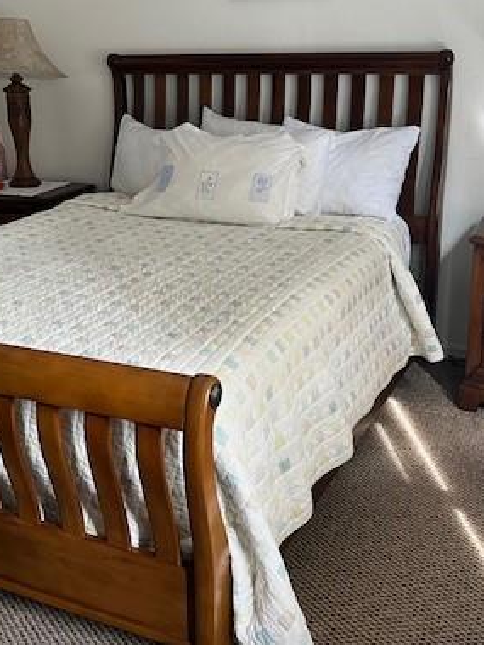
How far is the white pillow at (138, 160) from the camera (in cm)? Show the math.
Edge pixels: (141, 122), (129, 196)
Actual span ≈ 31.2 cm
Span in the image = √((141 − 129)² + (196 − 122)²) = 75 px
Focal length ≈ 790 px
Distance = focal length × actual span ÷ span in the image = 790 × 31.2 ÷ 75 = 328.6 cm
